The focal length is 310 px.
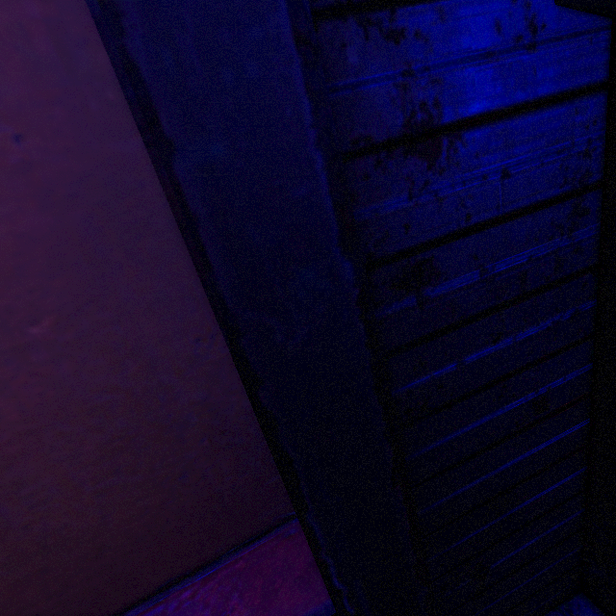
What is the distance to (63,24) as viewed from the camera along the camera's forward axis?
3.59 ft

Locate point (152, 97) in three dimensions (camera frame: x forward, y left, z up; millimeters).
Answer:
(599, 302, 409)

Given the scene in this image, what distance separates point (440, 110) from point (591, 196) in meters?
0.82

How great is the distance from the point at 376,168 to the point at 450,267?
0.47 meters

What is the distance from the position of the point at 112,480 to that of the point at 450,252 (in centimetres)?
192

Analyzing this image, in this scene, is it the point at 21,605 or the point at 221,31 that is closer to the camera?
the point at 221,31

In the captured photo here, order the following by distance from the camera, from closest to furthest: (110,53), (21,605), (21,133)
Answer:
(110,53) < (21,133) < (21,605)

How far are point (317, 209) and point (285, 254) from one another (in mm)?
134

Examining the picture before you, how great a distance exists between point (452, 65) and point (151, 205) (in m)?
1.22

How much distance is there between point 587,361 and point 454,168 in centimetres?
127

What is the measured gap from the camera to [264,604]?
1630mm

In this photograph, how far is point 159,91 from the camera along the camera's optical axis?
60 cm

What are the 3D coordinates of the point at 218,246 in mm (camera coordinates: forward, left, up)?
(707, 204, 140)

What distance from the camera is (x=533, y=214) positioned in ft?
3.98

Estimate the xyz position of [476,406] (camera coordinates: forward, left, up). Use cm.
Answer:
(141, -77, -45)

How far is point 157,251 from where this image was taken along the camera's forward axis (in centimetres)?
137

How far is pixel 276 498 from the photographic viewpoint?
194 cm

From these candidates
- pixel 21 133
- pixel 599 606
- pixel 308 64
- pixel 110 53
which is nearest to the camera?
pixel 110 53

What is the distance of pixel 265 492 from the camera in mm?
1897

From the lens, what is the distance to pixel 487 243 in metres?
1.18

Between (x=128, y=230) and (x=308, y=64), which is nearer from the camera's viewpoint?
(x=308, y=64)

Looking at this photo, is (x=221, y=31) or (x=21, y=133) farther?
(x=21, y=133)

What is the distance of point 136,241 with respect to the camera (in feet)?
4.38
